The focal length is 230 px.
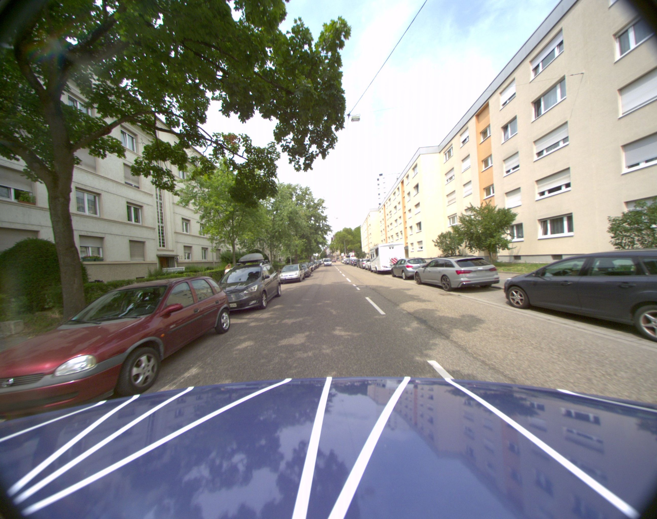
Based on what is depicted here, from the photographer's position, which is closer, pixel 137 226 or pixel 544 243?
pixel 544 243

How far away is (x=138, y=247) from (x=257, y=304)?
17892mm

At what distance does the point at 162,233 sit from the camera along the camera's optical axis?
76.3 feet

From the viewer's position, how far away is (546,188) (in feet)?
51.3

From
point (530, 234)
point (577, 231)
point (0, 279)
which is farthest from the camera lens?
point (530, 234)

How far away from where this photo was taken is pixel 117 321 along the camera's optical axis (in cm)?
425

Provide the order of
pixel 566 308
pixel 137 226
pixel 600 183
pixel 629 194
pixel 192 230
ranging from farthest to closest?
1. pixel 192 230
2. pixel 137 226
3. pixel 600 183
4. pixel 629 194
5. pixel 566 308

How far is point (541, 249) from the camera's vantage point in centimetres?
1624

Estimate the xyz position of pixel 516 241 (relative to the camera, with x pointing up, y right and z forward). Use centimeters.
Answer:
(164, 1518, 1871)

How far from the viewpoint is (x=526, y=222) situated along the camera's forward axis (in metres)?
17.4

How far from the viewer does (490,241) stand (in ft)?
52.6

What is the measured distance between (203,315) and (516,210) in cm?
2270

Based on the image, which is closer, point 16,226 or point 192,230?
point 16,226

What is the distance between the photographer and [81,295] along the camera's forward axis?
6879 millimetres

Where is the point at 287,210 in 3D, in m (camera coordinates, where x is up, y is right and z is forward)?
(6.20, -5.03, 27.60)

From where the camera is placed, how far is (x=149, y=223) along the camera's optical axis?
20212 millimetres

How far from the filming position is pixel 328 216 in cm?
5485

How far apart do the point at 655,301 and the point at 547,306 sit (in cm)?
175

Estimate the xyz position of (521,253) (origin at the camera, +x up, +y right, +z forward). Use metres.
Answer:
(0.68, 15.02, 18.11)

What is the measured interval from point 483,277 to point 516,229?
535 inches

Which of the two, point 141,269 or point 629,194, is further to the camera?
point 141,269

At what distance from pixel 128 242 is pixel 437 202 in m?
33.5

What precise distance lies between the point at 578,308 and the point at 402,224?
4027cm
